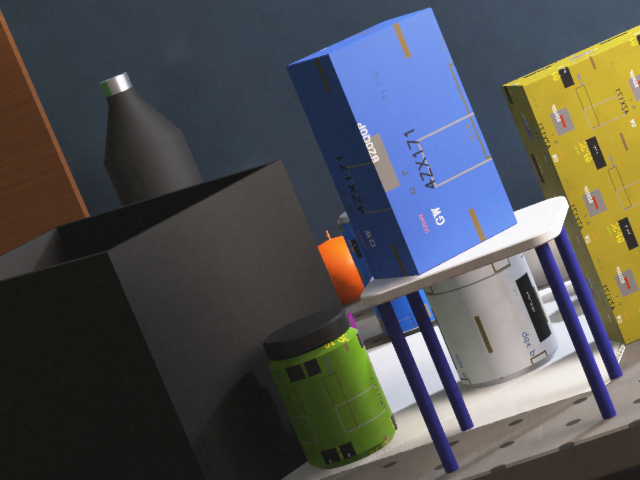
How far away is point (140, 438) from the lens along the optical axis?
1.698 metres

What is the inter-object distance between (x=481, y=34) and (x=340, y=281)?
11.62 inches

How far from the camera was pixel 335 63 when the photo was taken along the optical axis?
149.5cm

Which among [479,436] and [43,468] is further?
[43,468]

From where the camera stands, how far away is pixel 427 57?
1.530m

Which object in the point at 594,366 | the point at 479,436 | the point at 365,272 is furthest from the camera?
the point at 365,272

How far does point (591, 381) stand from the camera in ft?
4.957

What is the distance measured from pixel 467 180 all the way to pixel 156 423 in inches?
12.60

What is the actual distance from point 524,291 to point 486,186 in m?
0.199

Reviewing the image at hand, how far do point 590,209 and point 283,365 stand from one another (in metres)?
0.259

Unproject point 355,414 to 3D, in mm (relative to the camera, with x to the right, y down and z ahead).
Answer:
(27, 131, 1669)

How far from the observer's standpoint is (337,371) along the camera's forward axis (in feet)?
5.460

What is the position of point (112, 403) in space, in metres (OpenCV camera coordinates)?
(-0.159, 0.125, 1.704)

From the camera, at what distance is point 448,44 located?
91.28 inches

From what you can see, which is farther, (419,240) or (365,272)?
(365,272)

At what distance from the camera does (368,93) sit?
1506mm

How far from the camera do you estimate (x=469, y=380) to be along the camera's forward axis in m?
1.741
